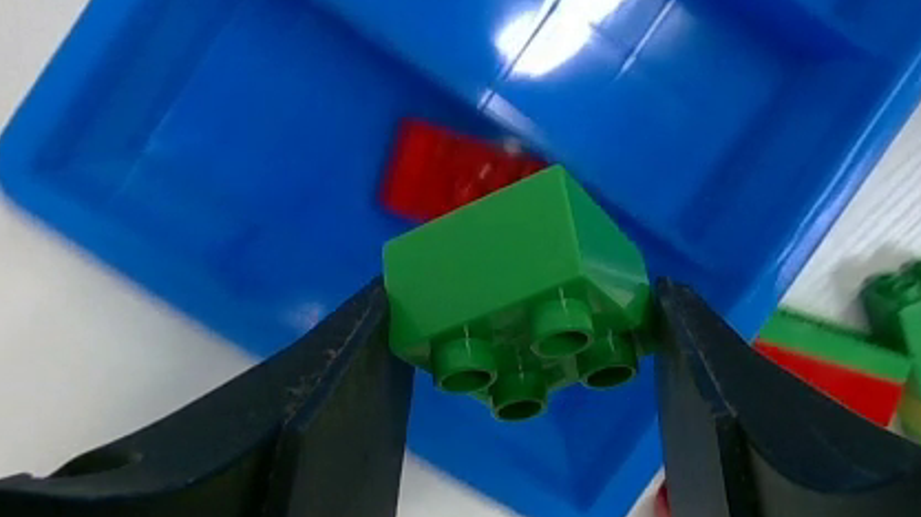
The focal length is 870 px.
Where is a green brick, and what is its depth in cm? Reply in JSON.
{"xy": [517, 292], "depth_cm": 12.0}
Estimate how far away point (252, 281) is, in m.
0.265
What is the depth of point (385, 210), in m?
0.311
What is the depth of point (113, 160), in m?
0.274
